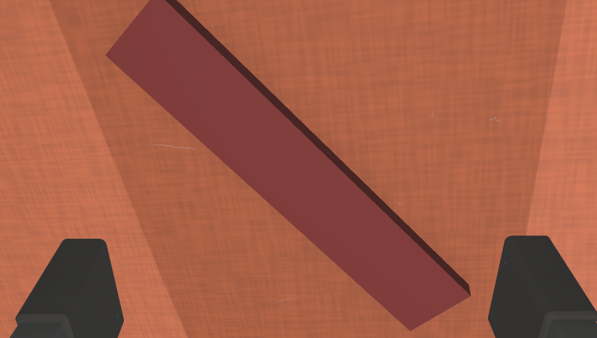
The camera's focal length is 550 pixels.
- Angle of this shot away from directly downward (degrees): 30°
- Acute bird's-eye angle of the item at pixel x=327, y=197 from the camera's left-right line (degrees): 44°
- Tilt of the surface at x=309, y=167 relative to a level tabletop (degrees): 0°
